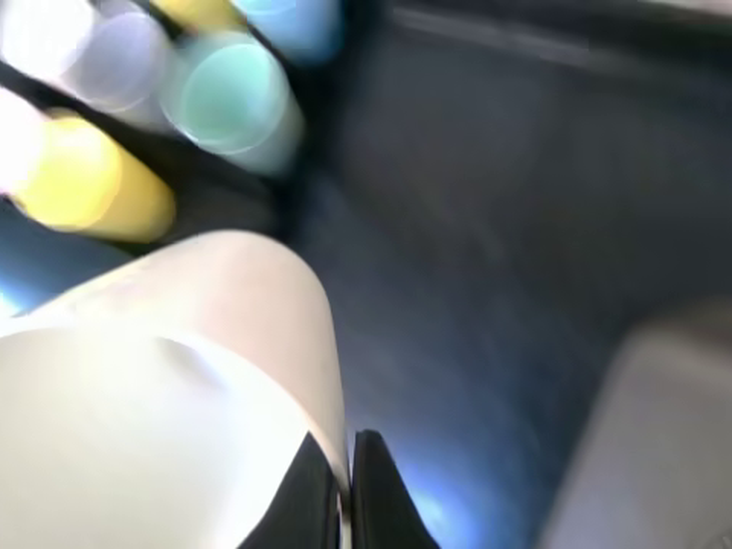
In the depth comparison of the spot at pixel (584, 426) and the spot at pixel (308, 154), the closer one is the spot at pixel (584, 426).
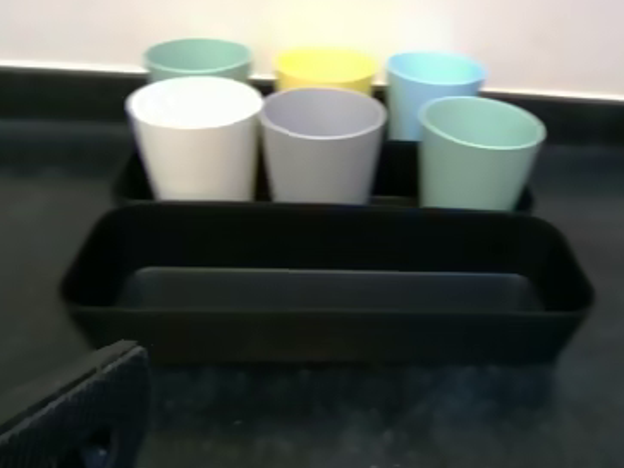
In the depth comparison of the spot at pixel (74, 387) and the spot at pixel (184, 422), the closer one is the spot at pixel (74, 387).
